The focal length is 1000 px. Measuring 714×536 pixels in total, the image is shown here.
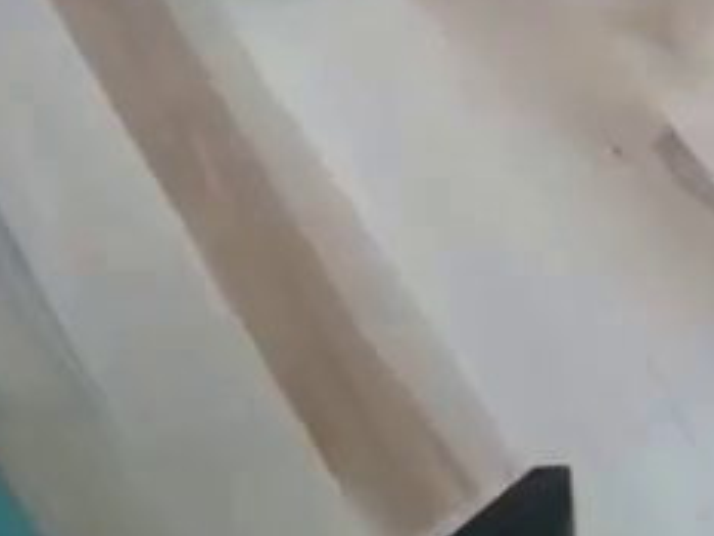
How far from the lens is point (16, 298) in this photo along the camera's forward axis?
327 millimetres

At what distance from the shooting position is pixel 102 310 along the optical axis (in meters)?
0.315

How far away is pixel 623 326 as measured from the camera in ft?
0.855

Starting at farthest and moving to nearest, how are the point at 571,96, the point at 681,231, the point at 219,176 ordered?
the point at 219,176
the point at 571,96
the point at 681,231

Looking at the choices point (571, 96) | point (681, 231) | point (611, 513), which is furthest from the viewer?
point (571, 96)

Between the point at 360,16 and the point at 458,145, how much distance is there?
2.25 inches

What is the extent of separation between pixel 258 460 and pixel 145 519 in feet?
0.112

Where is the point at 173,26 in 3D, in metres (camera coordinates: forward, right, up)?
(0.347, -0.055, 0.076)

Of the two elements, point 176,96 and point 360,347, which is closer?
point 360,347

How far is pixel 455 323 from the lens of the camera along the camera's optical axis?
0.278 metres

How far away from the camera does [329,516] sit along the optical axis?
26.9 centimetres

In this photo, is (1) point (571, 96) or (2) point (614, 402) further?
(1) point (571, 96)

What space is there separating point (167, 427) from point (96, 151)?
94mm

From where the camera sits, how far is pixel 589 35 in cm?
29.7

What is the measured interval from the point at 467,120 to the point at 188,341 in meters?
0.102

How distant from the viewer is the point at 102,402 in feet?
0.998

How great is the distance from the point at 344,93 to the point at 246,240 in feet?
0.175

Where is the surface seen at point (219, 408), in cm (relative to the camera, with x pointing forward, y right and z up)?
(29.1, -3.6, -3.9)

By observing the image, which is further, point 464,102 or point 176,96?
point 176,96

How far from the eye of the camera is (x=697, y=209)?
265 millimetres

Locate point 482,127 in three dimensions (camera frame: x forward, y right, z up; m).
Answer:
(0.297, 0.037, 0.041)

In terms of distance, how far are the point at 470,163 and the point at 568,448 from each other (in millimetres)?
89

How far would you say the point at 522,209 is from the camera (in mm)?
283
